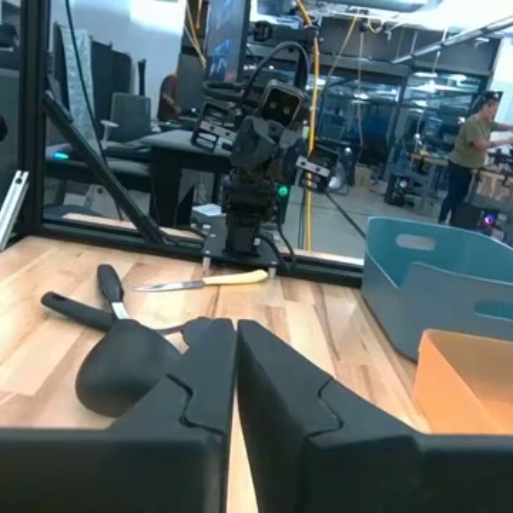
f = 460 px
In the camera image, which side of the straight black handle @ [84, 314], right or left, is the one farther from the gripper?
left
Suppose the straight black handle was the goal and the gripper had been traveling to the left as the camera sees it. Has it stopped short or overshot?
stopped short
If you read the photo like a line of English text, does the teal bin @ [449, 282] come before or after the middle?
after
